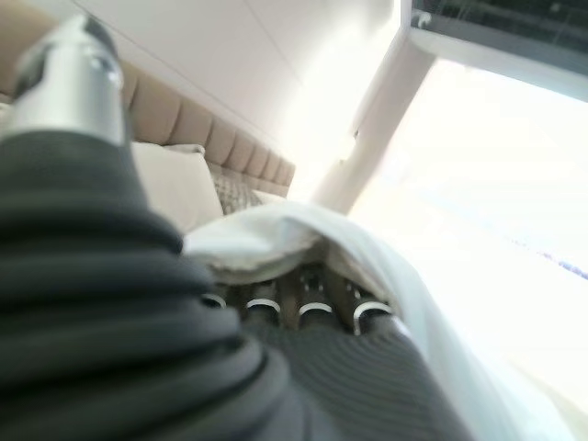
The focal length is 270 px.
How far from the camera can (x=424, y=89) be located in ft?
9.130

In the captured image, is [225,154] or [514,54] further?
[514,54]

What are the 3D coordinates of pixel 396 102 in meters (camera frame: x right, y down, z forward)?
(1.291, -1.262, 2.863)

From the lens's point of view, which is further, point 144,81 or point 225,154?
point 225,154

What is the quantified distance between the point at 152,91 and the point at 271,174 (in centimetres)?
101.6

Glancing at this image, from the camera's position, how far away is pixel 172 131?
1039mm

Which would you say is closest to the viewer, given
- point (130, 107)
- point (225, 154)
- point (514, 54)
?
point (130, 107)

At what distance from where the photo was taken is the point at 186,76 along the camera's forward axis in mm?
1134

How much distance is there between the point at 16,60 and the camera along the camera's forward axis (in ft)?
2.033

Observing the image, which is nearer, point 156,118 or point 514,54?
point 156,118

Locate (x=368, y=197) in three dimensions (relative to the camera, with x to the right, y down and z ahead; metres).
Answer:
(1.100, -0.293, 3.125)

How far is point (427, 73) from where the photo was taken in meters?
2.763

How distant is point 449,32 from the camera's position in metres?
2.639

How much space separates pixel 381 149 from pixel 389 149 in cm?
8.9

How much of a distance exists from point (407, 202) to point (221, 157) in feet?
7.620

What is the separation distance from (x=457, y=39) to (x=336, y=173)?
5.405 feet

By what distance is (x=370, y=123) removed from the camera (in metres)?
2.951

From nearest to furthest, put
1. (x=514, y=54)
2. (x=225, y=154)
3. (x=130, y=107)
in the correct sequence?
(x=130, y=107) < (x=225, y=154) < (x=514, y=54)

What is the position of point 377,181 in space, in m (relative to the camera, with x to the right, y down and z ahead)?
(1.171, -0.473, 3.070)

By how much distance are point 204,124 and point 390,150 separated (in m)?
2.425

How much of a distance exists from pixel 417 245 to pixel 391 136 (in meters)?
1.196

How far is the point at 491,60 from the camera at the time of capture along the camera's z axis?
2505 mm

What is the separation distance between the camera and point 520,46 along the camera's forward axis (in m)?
2.431
